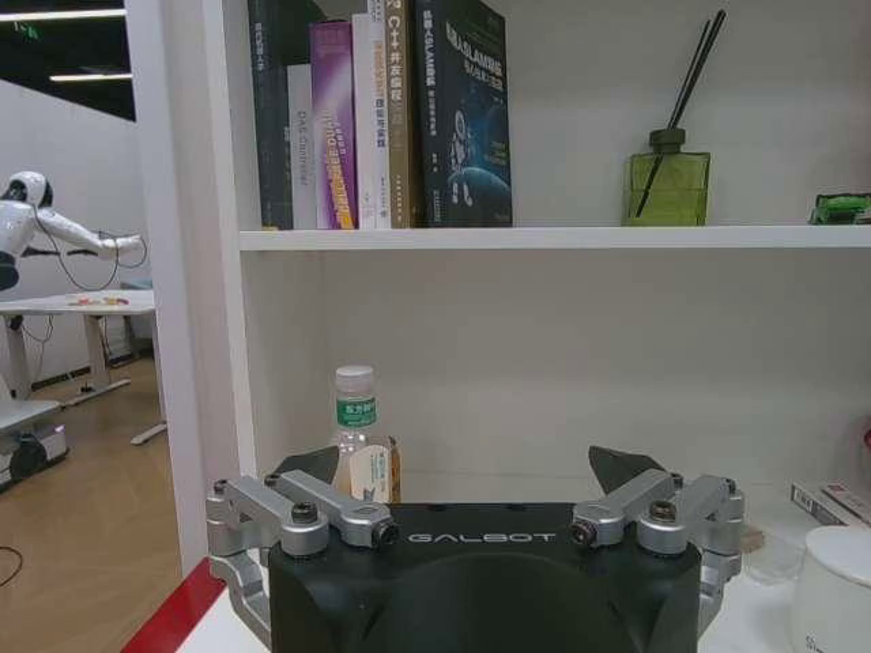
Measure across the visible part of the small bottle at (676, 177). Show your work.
True size ≈ 9.1 cm
Edges: (629, 175), (708, 180)
Size in the image = √((708 − 629)² + (180 − 175)²) = 79 px
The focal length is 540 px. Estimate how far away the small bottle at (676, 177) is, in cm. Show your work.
Distance from the camera = focal length × true size / size in the image = 540 × 9.1 / 79 = 62.2 cm
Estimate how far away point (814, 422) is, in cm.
70.5
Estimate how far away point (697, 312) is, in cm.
69.9
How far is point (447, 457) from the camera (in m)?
0.775
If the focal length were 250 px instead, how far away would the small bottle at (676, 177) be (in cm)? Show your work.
Distance from the camera = focal length × true size / size in the image = 250 × 9.1 / 79 = 28.8 cm
